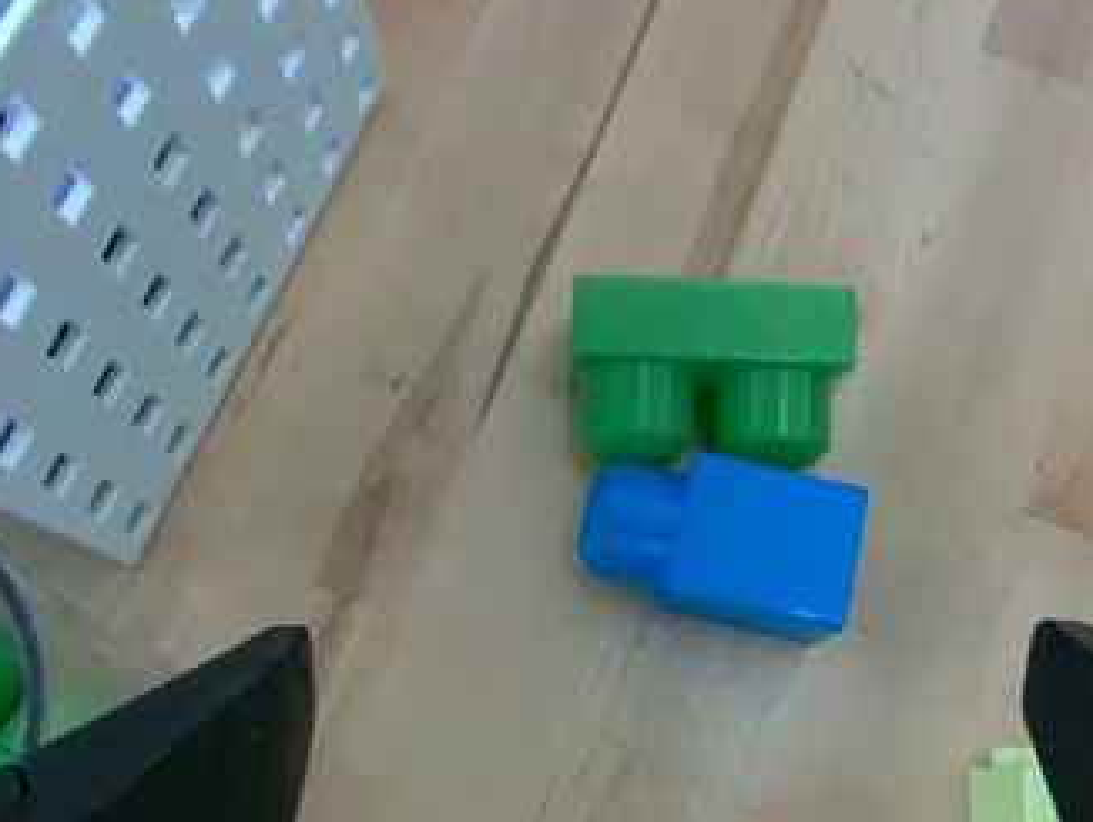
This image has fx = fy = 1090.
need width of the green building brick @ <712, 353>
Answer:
36 mm
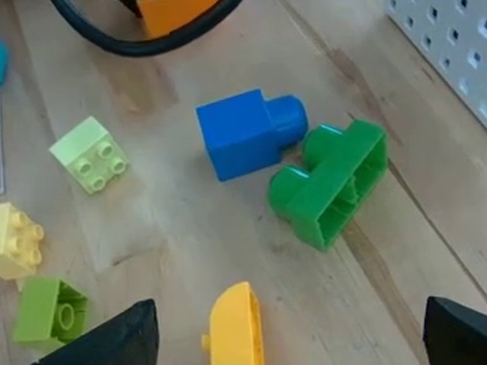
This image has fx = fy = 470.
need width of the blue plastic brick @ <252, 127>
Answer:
58 mm
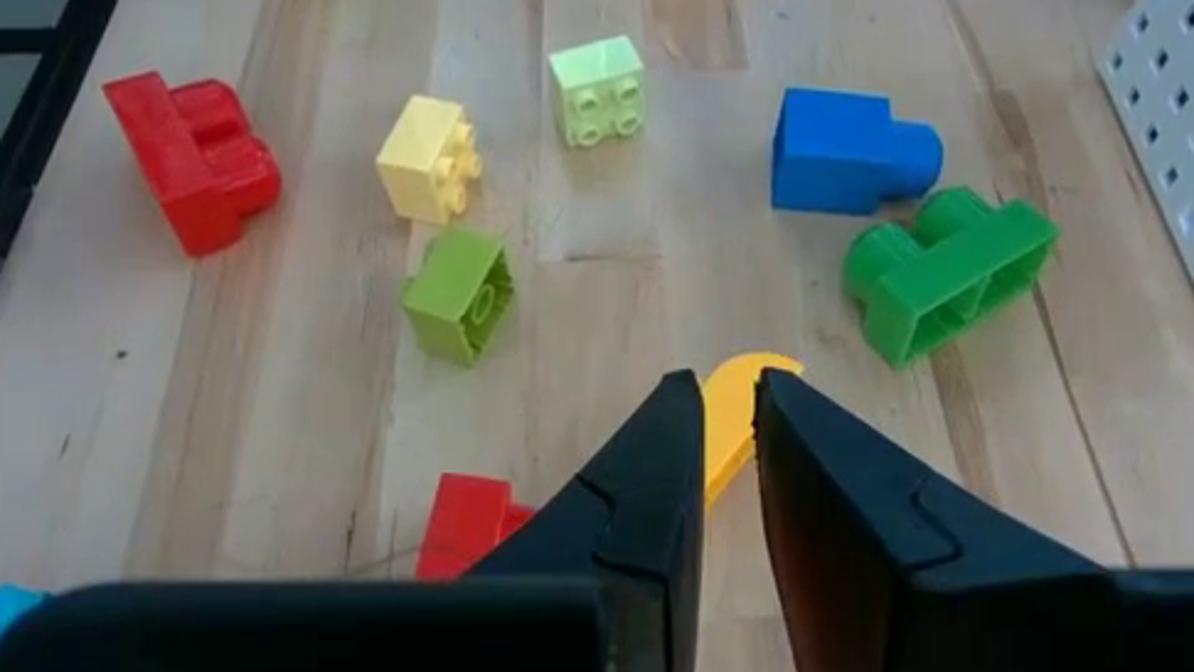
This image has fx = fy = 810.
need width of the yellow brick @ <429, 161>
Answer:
35 mm
